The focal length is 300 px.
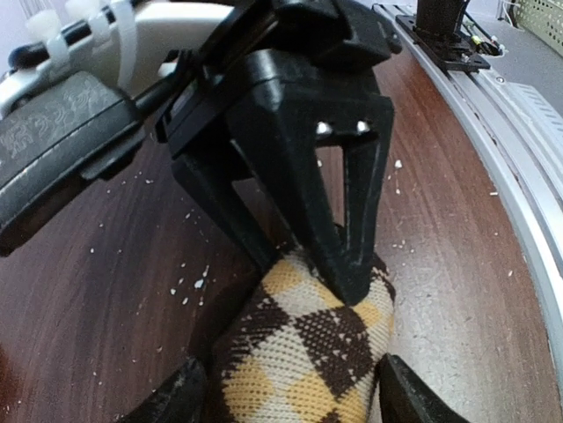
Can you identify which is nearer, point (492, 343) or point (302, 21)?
point (302, 21)

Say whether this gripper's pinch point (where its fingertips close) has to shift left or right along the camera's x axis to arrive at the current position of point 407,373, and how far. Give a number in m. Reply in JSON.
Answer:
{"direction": "right", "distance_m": 0.034}

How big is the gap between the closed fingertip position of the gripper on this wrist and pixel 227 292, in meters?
0.063

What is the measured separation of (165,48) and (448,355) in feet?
0.526

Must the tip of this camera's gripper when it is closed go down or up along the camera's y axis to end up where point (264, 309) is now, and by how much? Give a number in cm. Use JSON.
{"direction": "up", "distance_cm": 2.5}

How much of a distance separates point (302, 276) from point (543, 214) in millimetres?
171

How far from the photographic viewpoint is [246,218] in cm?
11.9

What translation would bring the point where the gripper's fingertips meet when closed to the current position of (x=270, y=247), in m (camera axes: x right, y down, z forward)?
(-0.009, -0.041, 0.030)

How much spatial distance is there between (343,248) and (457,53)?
0.319m

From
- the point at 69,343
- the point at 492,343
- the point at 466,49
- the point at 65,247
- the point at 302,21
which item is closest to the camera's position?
the point at 302,21

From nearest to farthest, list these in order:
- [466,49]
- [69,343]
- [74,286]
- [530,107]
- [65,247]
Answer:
[69,343] < [74,286] < [65,247] < [530,107] < [466,49]

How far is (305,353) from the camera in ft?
0.248

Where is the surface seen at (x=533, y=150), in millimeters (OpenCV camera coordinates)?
(198, -56, 179)

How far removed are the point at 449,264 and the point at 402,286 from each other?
0.030 m

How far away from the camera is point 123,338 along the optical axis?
0.133 m

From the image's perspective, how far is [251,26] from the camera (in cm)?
6.9

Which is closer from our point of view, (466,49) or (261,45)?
(261,45)

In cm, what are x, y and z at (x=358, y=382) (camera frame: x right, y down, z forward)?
(2.0, 4.7, 7.6)

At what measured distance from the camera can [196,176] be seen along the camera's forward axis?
110mm

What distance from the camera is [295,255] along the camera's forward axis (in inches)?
4.04

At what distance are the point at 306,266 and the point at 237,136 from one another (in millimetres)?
47

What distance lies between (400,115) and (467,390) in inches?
7.89

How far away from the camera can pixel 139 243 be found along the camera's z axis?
0.560 feet

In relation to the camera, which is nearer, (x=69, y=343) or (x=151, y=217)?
(x=69, y=343)

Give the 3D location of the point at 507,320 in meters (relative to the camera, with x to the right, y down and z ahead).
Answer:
(0.109, 0.050, 0.115)

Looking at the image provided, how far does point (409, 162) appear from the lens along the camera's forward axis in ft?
0.607

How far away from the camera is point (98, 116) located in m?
0.054
